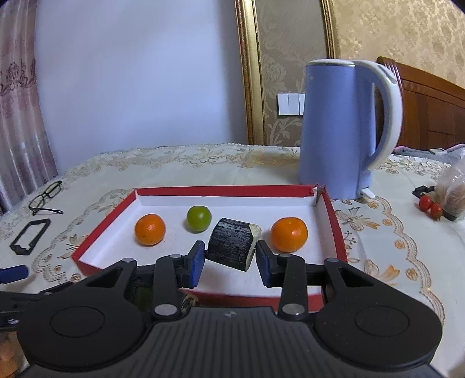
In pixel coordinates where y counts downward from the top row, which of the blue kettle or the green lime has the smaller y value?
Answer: the blue kettle
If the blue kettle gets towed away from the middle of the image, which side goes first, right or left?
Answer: right
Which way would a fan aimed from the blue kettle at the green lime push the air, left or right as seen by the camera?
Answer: left
